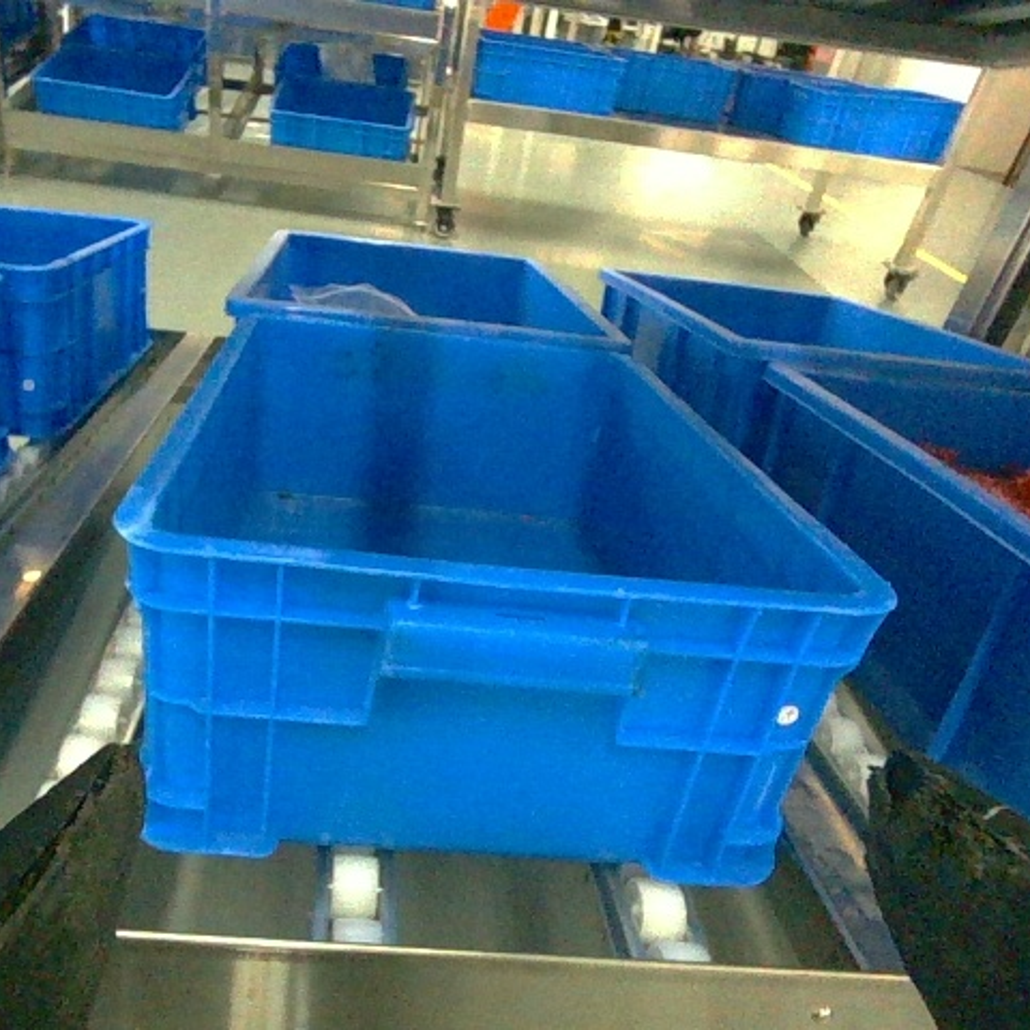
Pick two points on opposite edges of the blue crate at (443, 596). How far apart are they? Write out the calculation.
True span ≈ 29.7 cm
Edges: (130, 577), (878, 623)
Apparent span = √((878 − 130)² + (623 − 577)²) = 749 px
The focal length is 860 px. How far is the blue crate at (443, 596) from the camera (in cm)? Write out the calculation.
Distance = focal length × true span / apparent span = 860 × 29.7 / 749 = 34.1 cm
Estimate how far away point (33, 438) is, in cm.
81.0
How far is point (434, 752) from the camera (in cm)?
37.7
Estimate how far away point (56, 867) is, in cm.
7.7
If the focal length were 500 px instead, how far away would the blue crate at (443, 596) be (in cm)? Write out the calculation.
Distance = focal length × true span / apparent span = 500 × 29.7 / 749 = 19.8 cm
